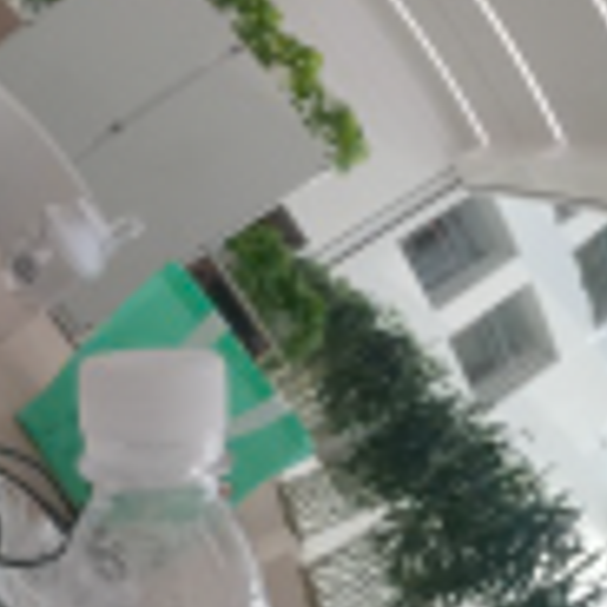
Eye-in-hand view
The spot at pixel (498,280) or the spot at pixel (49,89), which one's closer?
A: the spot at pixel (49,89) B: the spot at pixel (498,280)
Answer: A: the spot at pixel (49,89)
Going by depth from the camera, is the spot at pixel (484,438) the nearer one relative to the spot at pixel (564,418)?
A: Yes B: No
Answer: A: Yes
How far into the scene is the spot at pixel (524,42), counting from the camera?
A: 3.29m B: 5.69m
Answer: B: 5.69m
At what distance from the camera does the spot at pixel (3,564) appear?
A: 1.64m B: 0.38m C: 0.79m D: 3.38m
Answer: B: 0.38m
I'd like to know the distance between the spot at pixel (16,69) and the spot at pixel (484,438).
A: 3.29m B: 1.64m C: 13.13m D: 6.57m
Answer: A: 3.29m
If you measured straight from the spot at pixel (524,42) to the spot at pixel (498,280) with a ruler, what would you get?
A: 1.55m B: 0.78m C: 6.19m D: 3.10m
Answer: D: 3.10m
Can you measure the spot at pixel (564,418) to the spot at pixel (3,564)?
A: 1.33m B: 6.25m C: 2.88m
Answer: B: 6.25m
